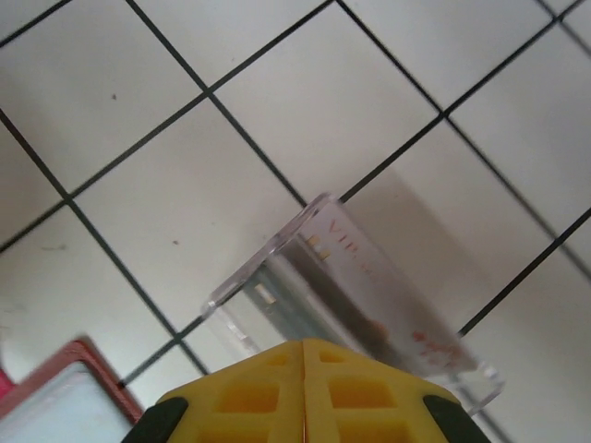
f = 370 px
Measured from the camera, the point at x=186, y=93 is 21cm away.
The point at x=220, y=168 appears at a camera distance of 21cm.
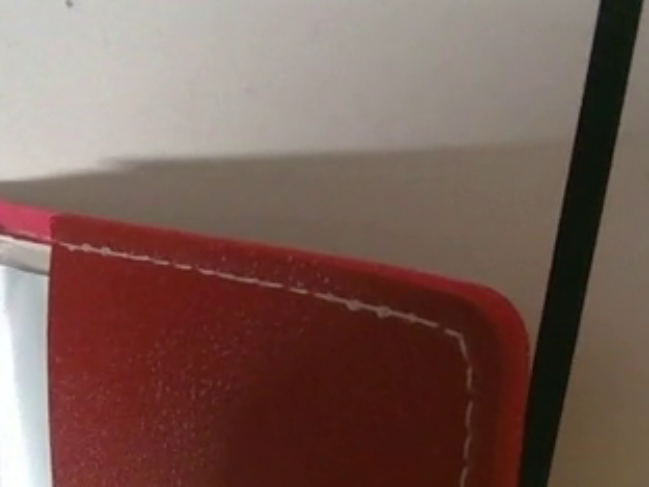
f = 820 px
Measured from the camera, the point at x=113, y=61 is 10cm away.
The point at x=252, y=142 appears at a camera distance of 9cm.
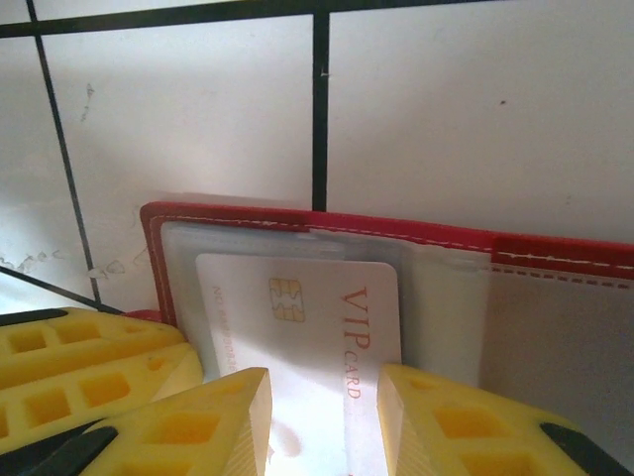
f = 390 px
Measured from the camera, the point at x=90, y=289 is 16cm away.
The point at x=471, y=15 appears at a camera distance of 7cm.
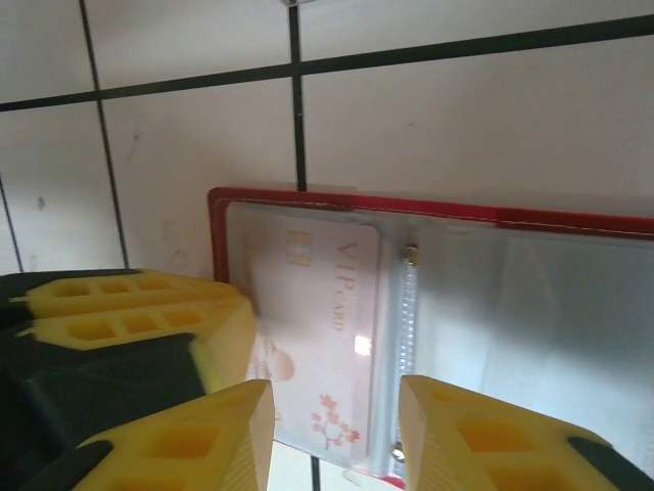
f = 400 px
Measured from the camera, the point at x=494, y=262 is 11cm away.
The point at x=228, y=368 appears at a camera distance of 12cm.
